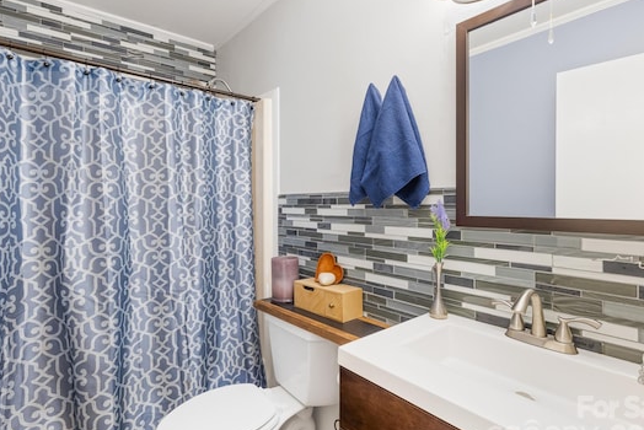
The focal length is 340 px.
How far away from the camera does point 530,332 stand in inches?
38.9

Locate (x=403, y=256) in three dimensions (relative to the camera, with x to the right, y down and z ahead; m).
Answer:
(0.31, 0.16, 1.34)

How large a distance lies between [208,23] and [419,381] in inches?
95.5

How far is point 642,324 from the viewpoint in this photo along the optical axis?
849 mm

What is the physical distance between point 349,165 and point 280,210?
1.93 ft

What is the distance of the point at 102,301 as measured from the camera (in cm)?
147

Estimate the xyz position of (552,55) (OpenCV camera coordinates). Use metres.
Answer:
(0.65, -0.45, 0.98)

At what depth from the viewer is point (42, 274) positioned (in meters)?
1.38

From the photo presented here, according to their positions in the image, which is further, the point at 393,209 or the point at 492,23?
the point at 393,209

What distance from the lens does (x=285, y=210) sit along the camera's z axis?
192 centimetres

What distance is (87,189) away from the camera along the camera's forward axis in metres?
1.45

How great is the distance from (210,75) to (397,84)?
1.86 m

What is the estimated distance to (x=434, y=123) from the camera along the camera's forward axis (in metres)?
1.24

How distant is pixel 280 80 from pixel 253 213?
778 millimetres

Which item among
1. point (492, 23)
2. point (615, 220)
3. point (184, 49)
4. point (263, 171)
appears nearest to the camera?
point (615, 220)

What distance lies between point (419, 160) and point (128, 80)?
1368 millimetres

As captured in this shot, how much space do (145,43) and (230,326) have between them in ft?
6.46

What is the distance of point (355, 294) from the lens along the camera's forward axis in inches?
56.9

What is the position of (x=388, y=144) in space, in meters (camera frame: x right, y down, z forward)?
(0.24, -0.26, 1.25)

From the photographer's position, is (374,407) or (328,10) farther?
(328,10)

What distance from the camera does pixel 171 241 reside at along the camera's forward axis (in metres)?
1.65

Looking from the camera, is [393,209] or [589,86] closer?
[589,86]

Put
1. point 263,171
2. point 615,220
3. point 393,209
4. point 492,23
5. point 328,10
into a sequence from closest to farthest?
point 615,220 → point 492,23 → point 393,209 → point 328,10 → point 263,171
